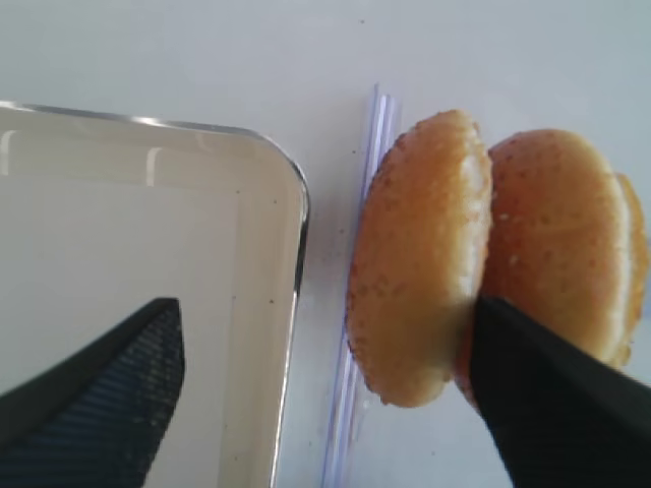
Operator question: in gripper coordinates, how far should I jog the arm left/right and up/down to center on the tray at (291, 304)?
Left 1.5cm, down 4.2cm
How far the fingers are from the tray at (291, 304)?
Approximately 9.6cm
